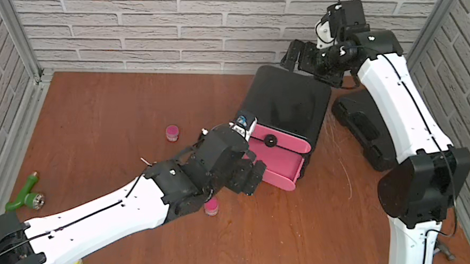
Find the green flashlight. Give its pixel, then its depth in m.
(26, 198), 0.924 m
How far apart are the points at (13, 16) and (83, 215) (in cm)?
82.1
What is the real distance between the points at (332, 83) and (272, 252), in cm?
40.0
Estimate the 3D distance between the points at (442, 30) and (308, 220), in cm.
66.8
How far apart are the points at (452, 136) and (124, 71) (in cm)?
97.3
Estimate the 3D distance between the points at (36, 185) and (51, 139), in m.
0.156
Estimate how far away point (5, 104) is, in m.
1.093
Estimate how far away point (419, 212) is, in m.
0.582
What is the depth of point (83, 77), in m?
1.228
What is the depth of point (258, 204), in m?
0.954
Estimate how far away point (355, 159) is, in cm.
104.0
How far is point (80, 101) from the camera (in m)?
1.164
